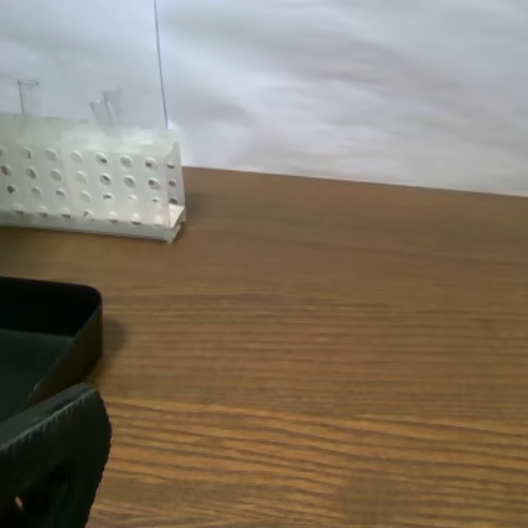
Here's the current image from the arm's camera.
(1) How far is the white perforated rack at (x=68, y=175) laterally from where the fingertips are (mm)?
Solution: 250mm to the left
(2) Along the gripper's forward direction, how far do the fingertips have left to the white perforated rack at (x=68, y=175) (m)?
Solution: 0.342m
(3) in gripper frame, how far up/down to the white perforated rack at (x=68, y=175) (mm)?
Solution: 57mm down
